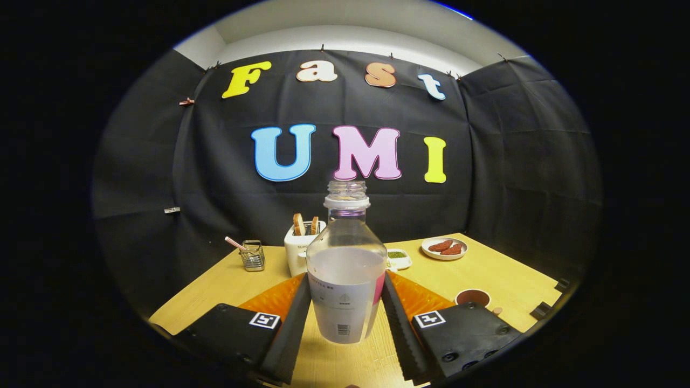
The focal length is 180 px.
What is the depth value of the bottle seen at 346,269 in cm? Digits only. 10.6
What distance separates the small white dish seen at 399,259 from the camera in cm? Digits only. 56.8
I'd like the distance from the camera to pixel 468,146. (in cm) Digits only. 98.5
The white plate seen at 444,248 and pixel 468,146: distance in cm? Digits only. 87.4
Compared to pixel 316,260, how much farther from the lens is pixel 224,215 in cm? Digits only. 59.0
